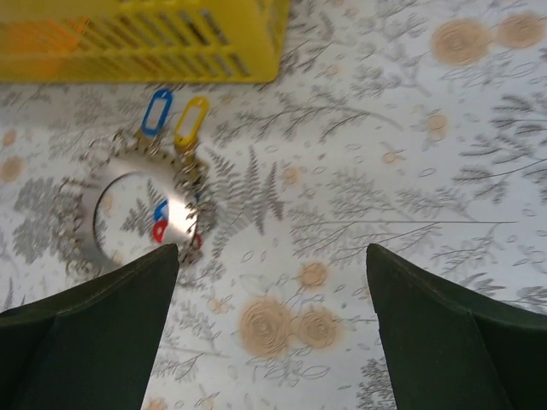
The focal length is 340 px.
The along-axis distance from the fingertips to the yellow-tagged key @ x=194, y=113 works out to 0.186 m.
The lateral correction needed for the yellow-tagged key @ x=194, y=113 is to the left.
